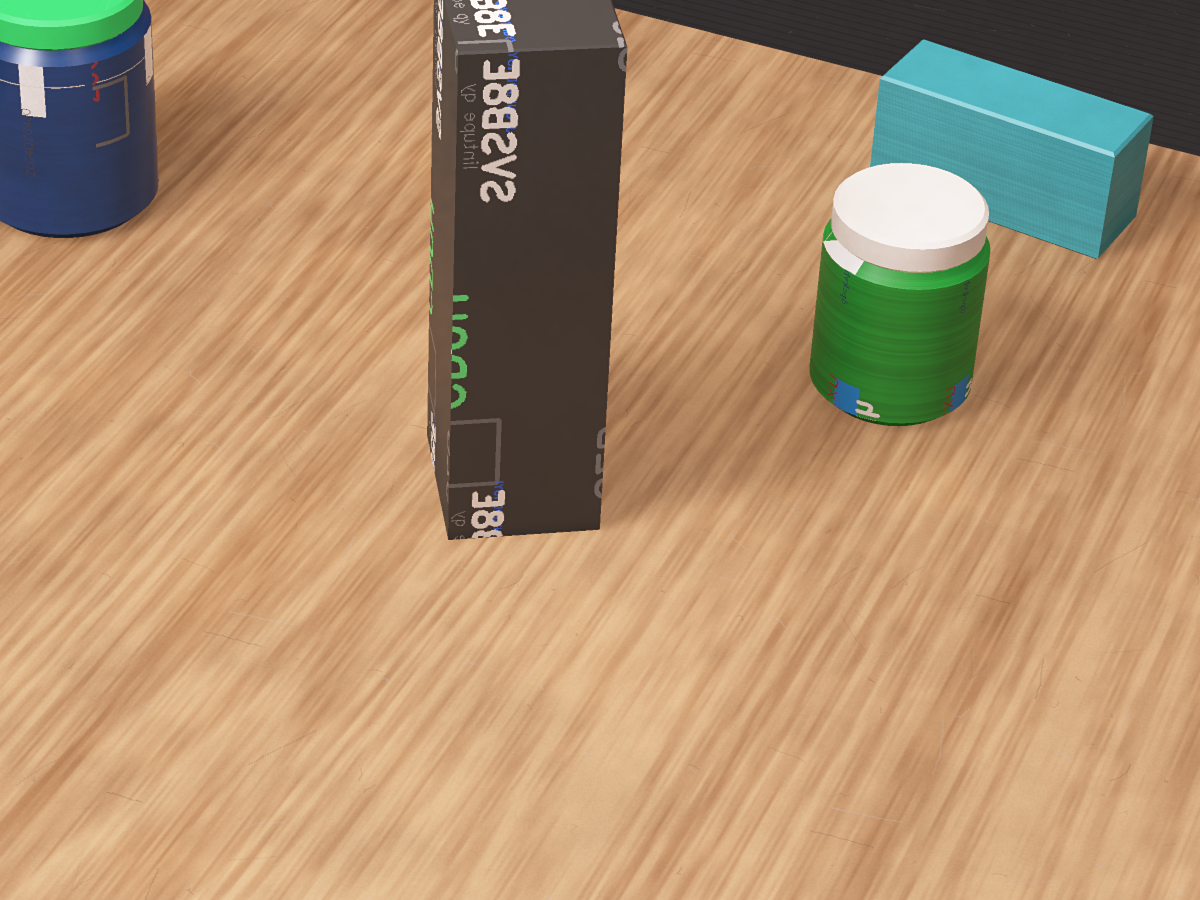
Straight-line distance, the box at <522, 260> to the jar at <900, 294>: 0.19 m.
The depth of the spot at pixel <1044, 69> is 2.90 m.
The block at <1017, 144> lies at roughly 1.46 m from the camera.
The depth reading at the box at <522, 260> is 1.21 m.
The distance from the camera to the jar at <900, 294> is 1.31 m.
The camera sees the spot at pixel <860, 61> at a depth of 2.89 m.
